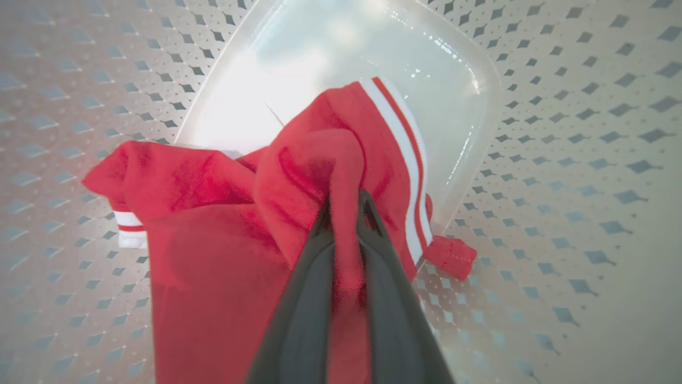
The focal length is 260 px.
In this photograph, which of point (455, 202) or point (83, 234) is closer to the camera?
point (83, 234)

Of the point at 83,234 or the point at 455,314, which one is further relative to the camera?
the point at 455,314

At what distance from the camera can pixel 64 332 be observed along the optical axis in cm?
10.7

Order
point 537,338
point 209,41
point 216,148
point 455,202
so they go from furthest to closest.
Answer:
point 455,202
point 216,148
point 209,41
point 537,338

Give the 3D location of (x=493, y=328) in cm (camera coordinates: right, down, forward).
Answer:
(7.9, 7.7, 13.4)

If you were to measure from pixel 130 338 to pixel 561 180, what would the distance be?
0.240m

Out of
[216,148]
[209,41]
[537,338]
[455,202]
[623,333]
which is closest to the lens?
[623,333]

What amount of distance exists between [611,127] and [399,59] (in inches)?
5.13

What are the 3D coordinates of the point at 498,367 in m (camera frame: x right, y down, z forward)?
(0.076, 0.089, 0.121)

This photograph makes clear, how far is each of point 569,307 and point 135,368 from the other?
201 millimetres

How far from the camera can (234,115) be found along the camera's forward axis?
0.180 metres

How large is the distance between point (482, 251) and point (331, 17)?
19.0cm

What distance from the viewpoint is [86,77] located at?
9.6cm

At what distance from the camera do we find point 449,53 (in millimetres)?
185

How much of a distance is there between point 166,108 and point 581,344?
0.718 feet

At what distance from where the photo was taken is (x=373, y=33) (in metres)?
0.189

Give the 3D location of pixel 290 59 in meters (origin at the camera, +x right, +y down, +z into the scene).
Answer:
(-0.037, -0.088, 0.185)

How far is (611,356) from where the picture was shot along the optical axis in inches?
3.29

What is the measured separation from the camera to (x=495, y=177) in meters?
0.179

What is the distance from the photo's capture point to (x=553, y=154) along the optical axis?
0.143 meters

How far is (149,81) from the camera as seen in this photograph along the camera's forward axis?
0.124m

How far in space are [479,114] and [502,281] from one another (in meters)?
0.122

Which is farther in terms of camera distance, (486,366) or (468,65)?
(468,65)
